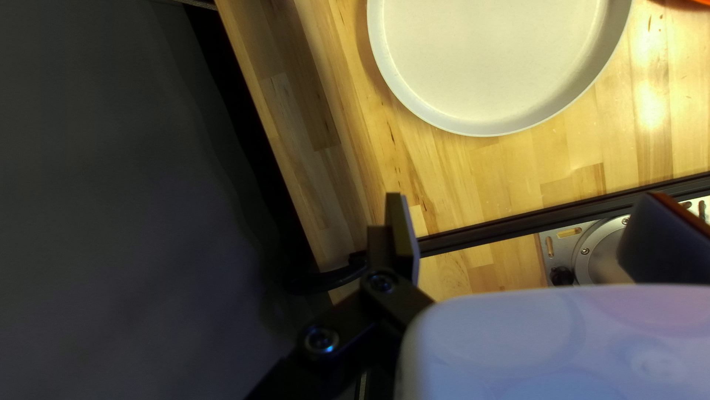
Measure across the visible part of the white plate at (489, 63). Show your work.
True size ≈ 22.9 cm
Edges: (379, 68), (603, 68)
Apparent size = 603 − 379 = 224 px
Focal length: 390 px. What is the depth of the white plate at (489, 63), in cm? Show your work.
Depth = focal length × true size / apparent size = 390 × 22.9 / 224 = 39.9 cm
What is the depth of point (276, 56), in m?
0.44
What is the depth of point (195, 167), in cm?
50.5
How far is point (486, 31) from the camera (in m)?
0.41
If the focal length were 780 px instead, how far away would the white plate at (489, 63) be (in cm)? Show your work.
Depth = focal length × true size / apparent size = 780 × 22.9 / 224 = 79.7 cm
